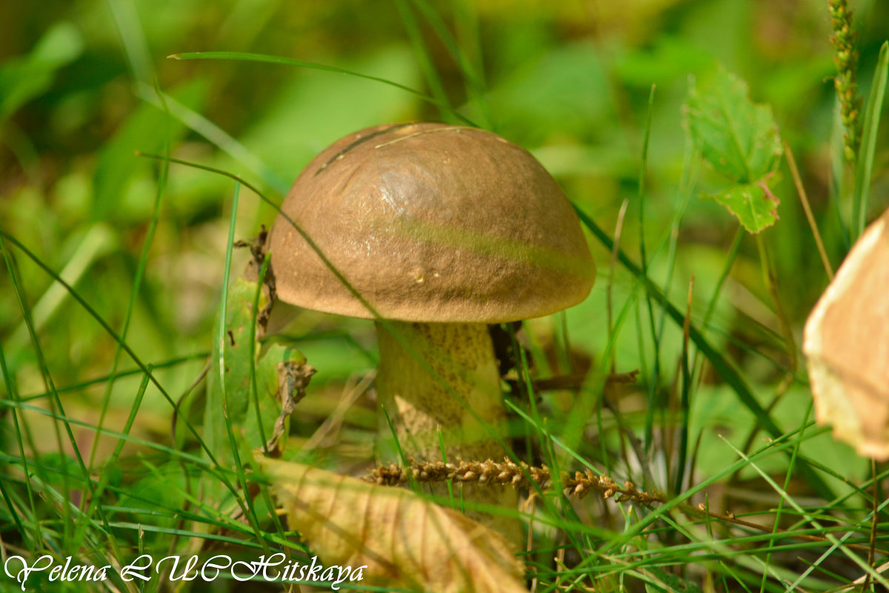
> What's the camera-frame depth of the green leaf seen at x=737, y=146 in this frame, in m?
Approx. 0.224 meters.
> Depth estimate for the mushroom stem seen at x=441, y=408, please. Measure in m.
Approx. 0.230 meters.
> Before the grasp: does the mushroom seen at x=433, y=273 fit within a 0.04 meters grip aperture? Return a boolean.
False
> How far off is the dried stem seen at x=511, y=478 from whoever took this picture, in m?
Approx. 0.195 meters.
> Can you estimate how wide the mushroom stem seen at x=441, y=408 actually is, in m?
Approx. 0.032 meters.
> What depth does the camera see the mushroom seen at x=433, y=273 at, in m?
Approx. 0.195 meters.
